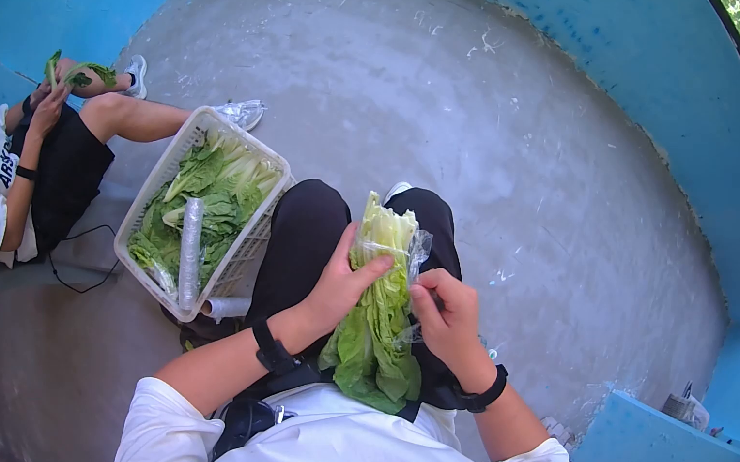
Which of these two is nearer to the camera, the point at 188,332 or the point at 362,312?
the point at 362,312

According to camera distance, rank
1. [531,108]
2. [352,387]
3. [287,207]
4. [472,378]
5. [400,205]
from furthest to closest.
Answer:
[531,108] > [400,205] > [287,207] > [352,387] > [472,378]

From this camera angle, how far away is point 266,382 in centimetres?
34.3

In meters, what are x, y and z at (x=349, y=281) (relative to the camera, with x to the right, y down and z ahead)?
(-0.023, 0.057, 0.336)

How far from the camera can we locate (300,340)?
339 millimetres

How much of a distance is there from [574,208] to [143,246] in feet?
5.481

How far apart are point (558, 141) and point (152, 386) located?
1.583 meters

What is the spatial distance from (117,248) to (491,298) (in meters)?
1.304

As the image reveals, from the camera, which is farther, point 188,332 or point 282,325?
point 188,332

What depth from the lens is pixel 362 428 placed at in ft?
0.933

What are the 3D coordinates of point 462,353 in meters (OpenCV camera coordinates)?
(0.107, 0.140, 0.312)

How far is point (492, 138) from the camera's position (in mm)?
1104

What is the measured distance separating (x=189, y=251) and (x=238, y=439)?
20.02 inches

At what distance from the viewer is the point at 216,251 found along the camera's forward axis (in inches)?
28.84

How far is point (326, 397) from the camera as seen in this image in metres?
0.377

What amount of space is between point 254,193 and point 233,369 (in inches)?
21.88

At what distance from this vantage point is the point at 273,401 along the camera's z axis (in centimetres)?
37.6

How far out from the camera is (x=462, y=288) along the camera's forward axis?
0.990 ft

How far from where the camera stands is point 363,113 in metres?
1.044

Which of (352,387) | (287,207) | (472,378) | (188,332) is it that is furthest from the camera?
(188,332)

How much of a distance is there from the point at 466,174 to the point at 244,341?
986mm

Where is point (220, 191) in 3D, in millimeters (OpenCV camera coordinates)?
(-410, -109, 746)
